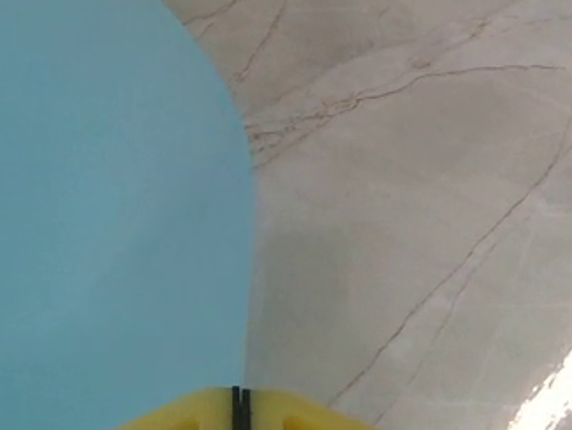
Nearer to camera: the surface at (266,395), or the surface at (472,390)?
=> surface at (266,395)
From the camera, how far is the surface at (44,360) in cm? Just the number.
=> 14.3
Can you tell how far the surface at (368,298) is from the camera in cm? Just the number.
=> 14.6
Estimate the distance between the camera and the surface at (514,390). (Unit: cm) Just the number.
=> 14.6
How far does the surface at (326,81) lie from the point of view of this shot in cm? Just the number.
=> 15.0
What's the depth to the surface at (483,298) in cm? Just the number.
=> 14.7
